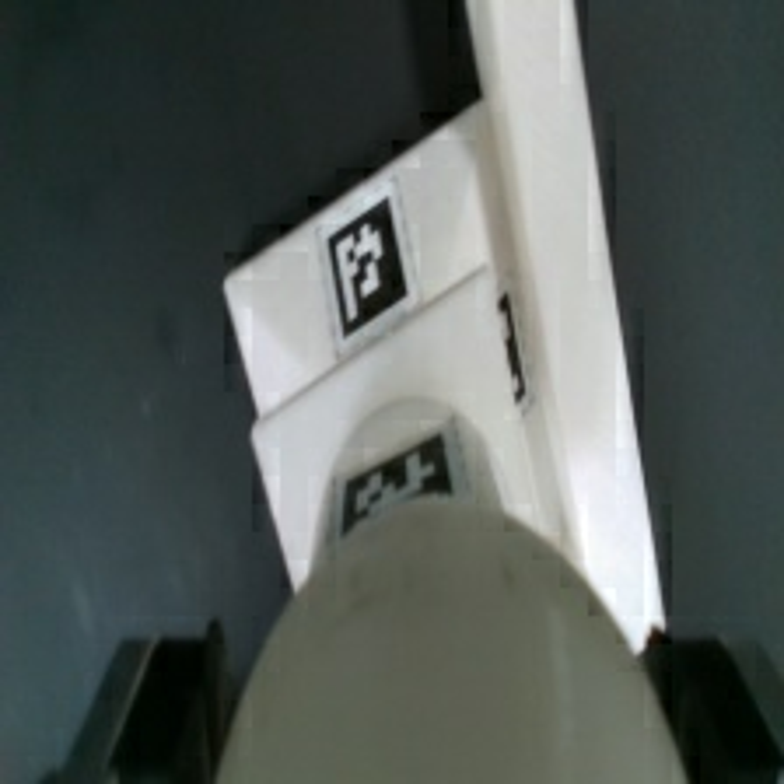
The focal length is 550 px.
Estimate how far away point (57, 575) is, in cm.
18.9
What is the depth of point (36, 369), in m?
0.18
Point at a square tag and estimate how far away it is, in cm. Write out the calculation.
Pixel: (365, 246)
Edge pixels: (332, 272), (408, 260)
Span in pixels = sqrt((408 - 332)^2 + (272 - 260)^2) = 77 px
Real span ≈ 2.3 cm
Distance = focal length * real span / span in pixels = 550 * 2.3 / 77 = 16.4 cm
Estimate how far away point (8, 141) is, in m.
0.17
